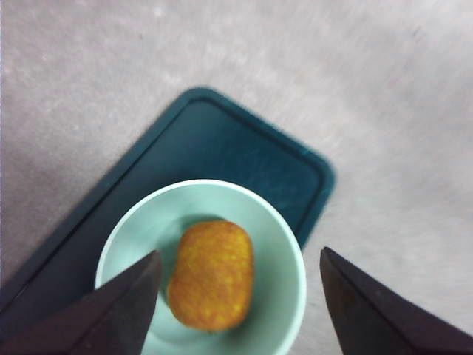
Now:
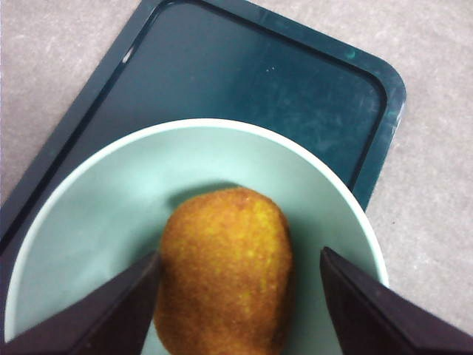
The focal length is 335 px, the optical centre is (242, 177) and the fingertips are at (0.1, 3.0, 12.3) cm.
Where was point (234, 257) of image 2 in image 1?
[224, 258]
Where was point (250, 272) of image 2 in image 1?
[233, 268]
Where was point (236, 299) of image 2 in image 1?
[224, 282]
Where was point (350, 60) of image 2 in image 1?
[304, 155]
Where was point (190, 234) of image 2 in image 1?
[199, 243]
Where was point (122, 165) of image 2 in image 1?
[159, 202]
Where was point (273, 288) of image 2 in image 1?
[245, 277]
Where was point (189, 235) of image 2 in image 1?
[199, 244]
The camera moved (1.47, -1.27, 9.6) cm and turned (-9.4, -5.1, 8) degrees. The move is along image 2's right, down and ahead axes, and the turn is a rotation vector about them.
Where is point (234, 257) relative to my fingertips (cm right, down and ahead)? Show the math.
Match in image 1: (224, 258)
Lens distortion: small
Corrected for the turn = (224, 258) rotated by (9.4, 5.1, -8) degrees = (261, 201)
Shift in y = 201 - 257 = -56 px
Pixels from centre = 201 - 177 = 24 px
Depth = (focal length * move down - pixels from centre * move ahead) / shift = (335 * (-1.27) - 24 * 9.6) / (-56) = (-425.45 - 230.4) / (-56) = -655.85 / (-56) = 11.7 cm
Right of the camera = (x - centre x) * depth / focal length = (234 - 242) * 11.7 / 335 = -0.3 cm
Down from the camera = (y - centre y) * depth / focal length = (257 - 177) * 11.7 / 335 = 2.8 cm
From the fingertips = (right, down, depth) - fingertips = (-0.3, 2.8, 11.7) - (0.1, 3.0, 12.3) = (-0.4, -0.2, -0.6) cm
Between the fingers? yes
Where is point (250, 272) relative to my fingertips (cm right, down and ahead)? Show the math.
Match in image 1: (233, 268)
Lens distortion: small
Corrected for the turn = (233, 268) rotated by (9.4, 5.1, -8) degrees = (271, 210)
Shift in y = 210 - 272 = -62 px
Pixels from centre = 210 - 177 = 33 px
Depth = (focal length * move down - pixels from centre * move ahead) / shift = (335 * (-1.27) - 33 * 9.6) / (-62) = (-425.45 - 316.8) / (-62) = -742.25 / (-62) = 12.0 cm
Right of the camera = (x - centre x) * depth / focal length = (250 - 242) * 12.0 / 335 = 0.3 cm
Down from the camera = (y - centre y) * depth / focal length = (272 - 177) * 12.0 / 335 = 3.4 cm
From the fingertips = (right, down, depth) - fingertips = (0.3, 3.4, 12.0) - (0.1, 3.0, 12.3) = (0.2, 0.4, -0.3) cm
Between the fingers? yes
